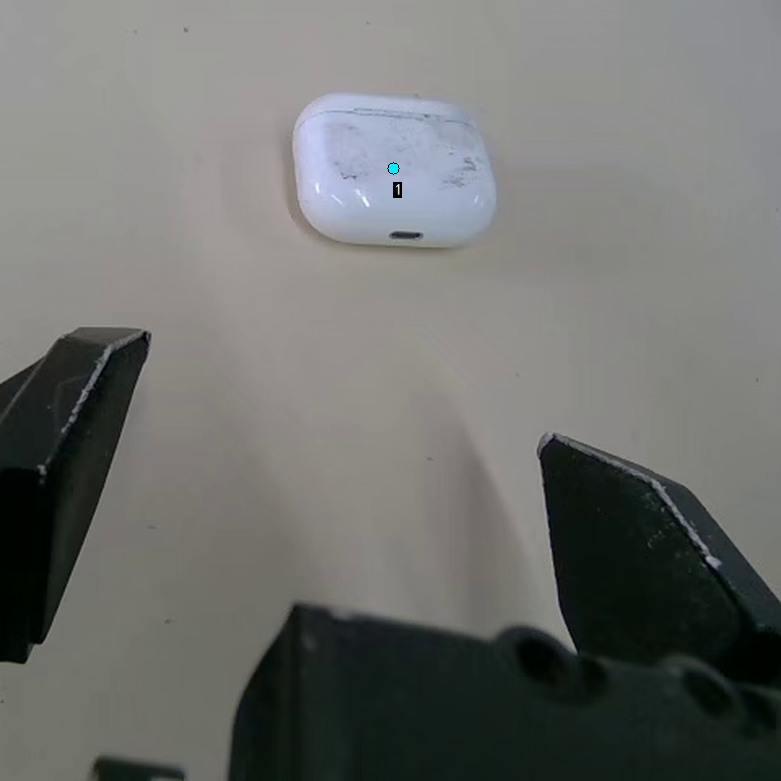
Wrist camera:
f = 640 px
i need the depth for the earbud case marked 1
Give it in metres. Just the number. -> 0.139
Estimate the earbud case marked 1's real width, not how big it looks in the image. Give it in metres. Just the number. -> 0.046
